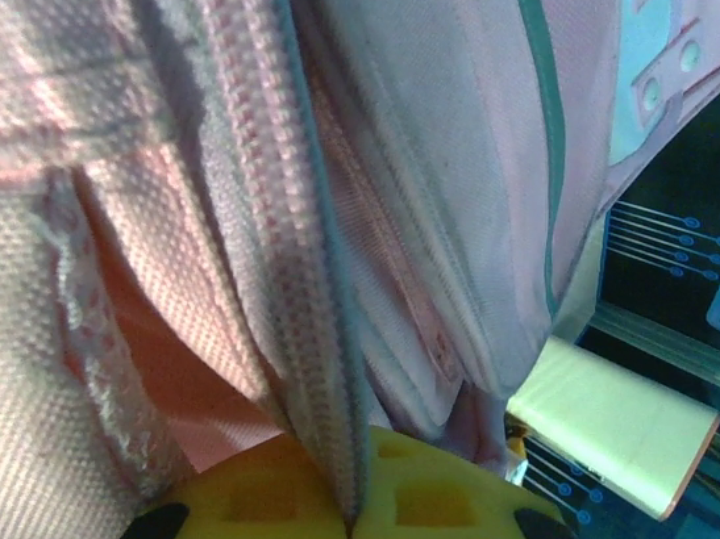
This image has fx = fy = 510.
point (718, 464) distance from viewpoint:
60.5 centimetres
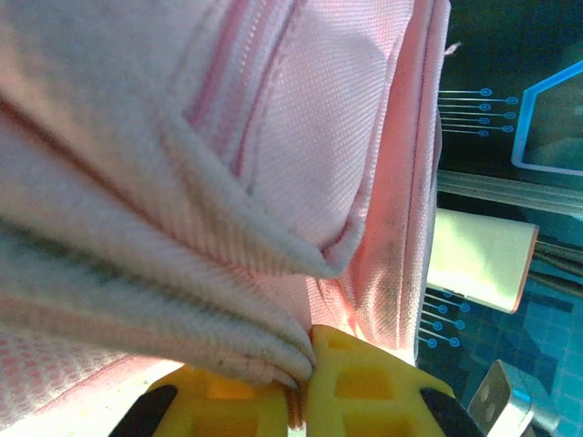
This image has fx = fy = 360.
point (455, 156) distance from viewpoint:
76.2 centimetres
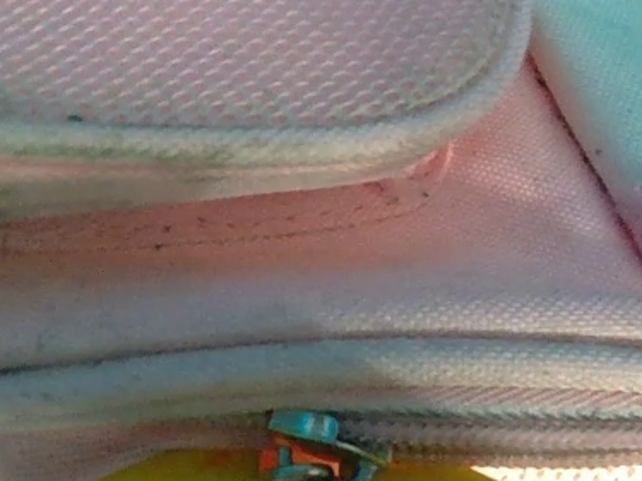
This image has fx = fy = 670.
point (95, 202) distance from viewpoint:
7.1 centimetres
